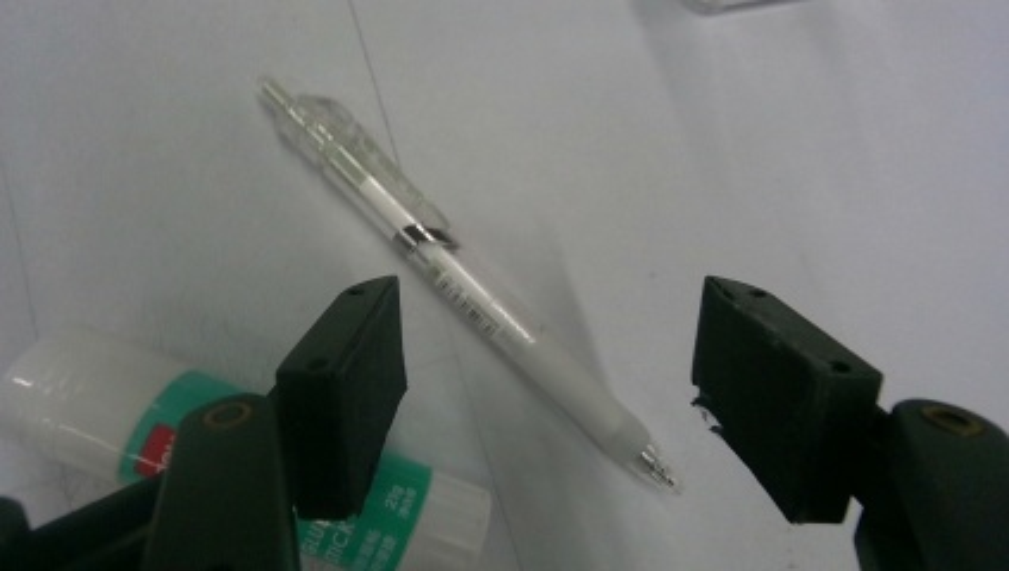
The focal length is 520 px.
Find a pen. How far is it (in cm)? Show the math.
Location: (320, 129)
Opposite edges: (270, 78), (679, 487)
Size in pixels = √((679 − 270)² + (487 − 78)²) = 578 px
Physical size ≈ 15.1 cm
Distance = focal length × physical size / size in pixels = 520 × 15.1 / 578 = 13.6 cm
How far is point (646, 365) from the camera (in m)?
0.143
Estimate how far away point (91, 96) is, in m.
0.130
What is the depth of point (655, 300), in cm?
14.6
